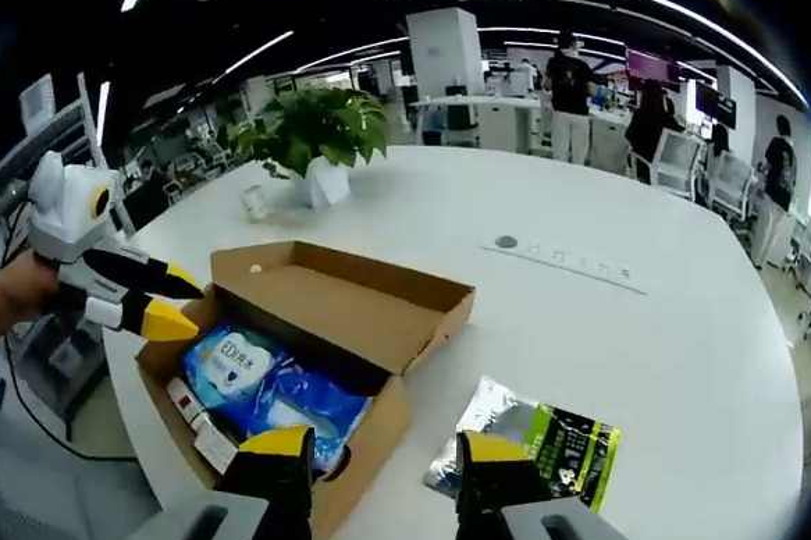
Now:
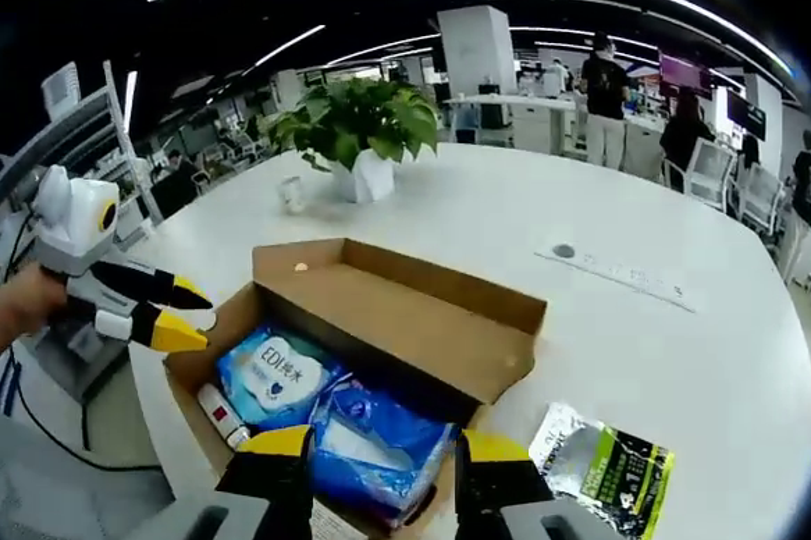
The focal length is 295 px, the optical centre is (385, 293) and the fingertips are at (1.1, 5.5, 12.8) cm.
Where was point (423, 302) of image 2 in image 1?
[363, 295]
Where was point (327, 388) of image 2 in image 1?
[272, 372]
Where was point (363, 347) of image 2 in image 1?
[304, 335]
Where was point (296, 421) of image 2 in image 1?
[248, 404]
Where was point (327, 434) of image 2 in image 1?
[271, 412]
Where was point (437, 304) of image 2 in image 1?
[376, 296]
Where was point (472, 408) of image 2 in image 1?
[384, 379]
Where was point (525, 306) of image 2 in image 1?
[453, 292]
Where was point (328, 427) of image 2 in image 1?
[273, 406]
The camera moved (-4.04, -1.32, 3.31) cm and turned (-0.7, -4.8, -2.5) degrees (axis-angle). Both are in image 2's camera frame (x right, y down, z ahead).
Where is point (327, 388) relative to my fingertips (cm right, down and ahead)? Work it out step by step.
Match in image 1: (272, 372)
Lens distortion: too large to triangulate
Depth ≈ 24.8 cm
Right of the camera ≈ -5.1 cm
Down from the camera ≈ 8.4 cm
Offset = (right, down, depth) - fingertips = (-5.1, 8.4, 24.8) - (1.1, 5.5, 12.8) = (-6.2, 2.9, 12.0) cm
Between the fingers? no
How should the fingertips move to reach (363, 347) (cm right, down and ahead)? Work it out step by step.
Match in image 1: (304, 335)
Lens distortion: too large to triangulate
Depth ≈ 23.1 cm
Right of the camera = (x - centre x) × depth / focal length = (363 - 385) × 23.1 / 295 = -1.7 cm
Down from the camera = (y - centre y) × depth / focal length = (347 - 293) × 23.1 / 295 = 4.2 cm
Offset = (right, down, depth) - fingertips = (-1.7, 4.2, 23.1) - (1.1, 5.5, 12.8) = (-2.8, -1.3, 10.3) cm
Between the fingers? no
